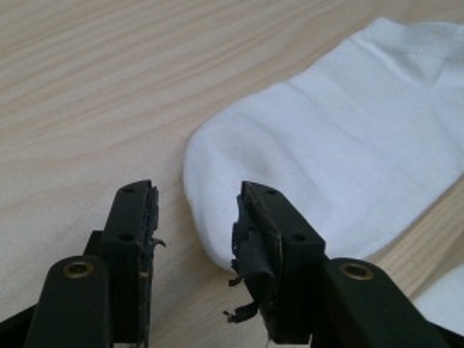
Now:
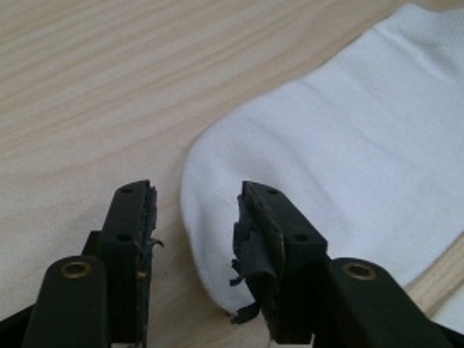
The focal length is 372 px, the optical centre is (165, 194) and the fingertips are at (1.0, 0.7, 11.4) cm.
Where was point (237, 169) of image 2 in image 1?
[232, 155]
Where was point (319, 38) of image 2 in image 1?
[303, 46]
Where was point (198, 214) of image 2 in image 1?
[200, 193]
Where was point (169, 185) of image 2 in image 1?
[173, 169]
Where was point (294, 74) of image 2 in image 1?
[281, 76]
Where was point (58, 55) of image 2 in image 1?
[73, 58]
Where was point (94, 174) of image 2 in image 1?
[107, 160]
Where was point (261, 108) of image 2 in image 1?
[253, 104]
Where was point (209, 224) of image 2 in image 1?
[211, 201]
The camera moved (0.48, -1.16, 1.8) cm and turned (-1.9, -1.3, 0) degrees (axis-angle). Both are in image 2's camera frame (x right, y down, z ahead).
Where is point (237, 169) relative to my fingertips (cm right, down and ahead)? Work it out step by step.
Same point in image 1: (232, 155)
Lens distortion: small
With the camera's turn undone = (232, 155) rotated by (1.9, 1.3, 0) degrees = (241, 142)
Shift in y = 142 − 169 = -27 px
Pixels from centre = 142 − 194 = -52 px
Depth = (focal length × move down − pixels from centre × move ahead) / shift = (372 × (-1.16) − (-52) × 1.8) / (-27) = (-431.52 − (-93.6)) / (-27) = -337.92 / (-27) = 12.5 cm
Right of the camera = (x − centre x) × depth / focal length = (237 − 165) × 12.5 / 372 = 2.4 cm
Down from the camera = (y − centre y) × depth / focal length = (169 − 194) × 12.5 / 372 = -0.8 cm
From the fingertips = (right, down, depth) − fingertips = (2.4, -0.8, 12.5) − (1.0, 0.7, 11.4) = (1.4, -1.5, 1.1) cm
Between the fingers? no
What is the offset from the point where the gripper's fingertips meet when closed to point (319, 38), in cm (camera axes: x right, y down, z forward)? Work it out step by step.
Same point in image 1: (303, 46)
Lens distortion: small
With the camera's turn undone = (303, 46) rotated by (1.9, 1.3, 0) degrees = (315, 30)
Shift in y = 30 − 38 = -8 px, too small to triangulate
Depth by eye ≈ 16.9 cm
Right of the camera ≈ 7.1 cm
Down from the camera ≈ -7.2 cm
From the fingertips = (right, down, depth) − fingertips = (7.1, -7.2, 16.9) − (1.0, 0.7, 11.4) = (6.1, -7.9, 5.5) cm
Between the fingers? no
